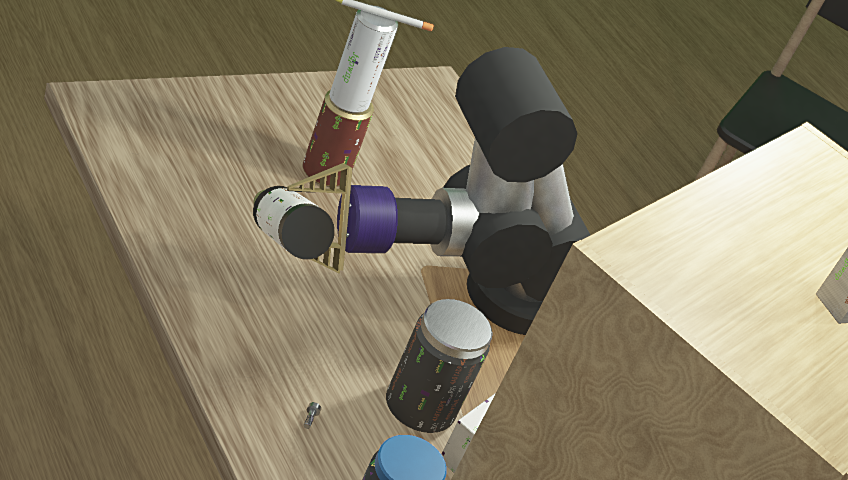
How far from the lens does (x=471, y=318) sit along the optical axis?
1497mm

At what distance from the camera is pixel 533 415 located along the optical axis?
1.207m

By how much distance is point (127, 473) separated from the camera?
100.15 inches

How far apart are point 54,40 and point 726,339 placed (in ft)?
8.889

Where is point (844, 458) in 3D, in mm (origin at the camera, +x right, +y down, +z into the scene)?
(316, 164, 1024)

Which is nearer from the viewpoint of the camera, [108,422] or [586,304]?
[586,304]

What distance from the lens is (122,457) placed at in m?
2.567

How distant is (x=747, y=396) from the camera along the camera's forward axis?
1045mm

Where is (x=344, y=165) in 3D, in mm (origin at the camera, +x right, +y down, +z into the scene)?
(-90, -84, 1545)

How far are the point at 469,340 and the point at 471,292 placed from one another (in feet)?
0.869

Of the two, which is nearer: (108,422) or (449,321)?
(449,321)

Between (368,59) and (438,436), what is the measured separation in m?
0.475

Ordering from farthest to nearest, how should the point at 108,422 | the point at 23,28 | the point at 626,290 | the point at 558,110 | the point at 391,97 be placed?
1. the point at 23,28
2. the point at 108,422
3. the point at 391,97
4. the point at 558,110
5. the point at 626,290

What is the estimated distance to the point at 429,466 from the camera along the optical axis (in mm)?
1314

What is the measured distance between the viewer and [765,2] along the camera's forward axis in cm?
495.1

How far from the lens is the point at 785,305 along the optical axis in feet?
3.760

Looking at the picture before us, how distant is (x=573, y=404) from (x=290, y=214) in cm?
41.4
